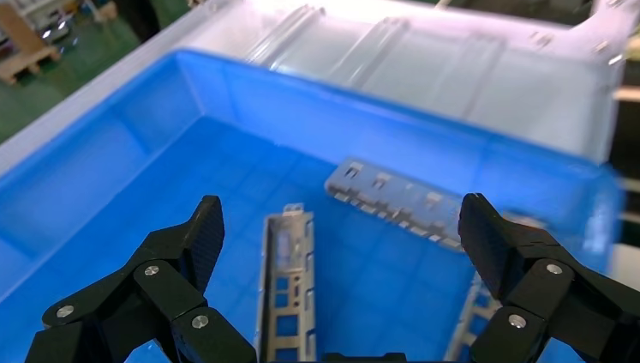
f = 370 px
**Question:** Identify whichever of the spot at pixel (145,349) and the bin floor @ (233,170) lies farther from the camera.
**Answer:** The bin floor @ (233,170)

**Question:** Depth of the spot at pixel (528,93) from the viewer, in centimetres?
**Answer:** 36.5 cm

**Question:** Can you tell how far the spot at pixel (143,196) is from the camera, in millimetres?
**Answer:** 329 mm

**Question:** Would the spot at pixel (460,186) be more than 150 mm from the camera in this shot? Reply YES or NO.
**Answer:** YES

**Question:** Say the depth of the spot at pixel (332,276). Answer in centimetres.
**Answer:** 26.0 cm

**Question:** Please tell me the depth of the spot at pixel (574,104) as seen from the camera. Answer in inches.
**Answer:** 13.6 in

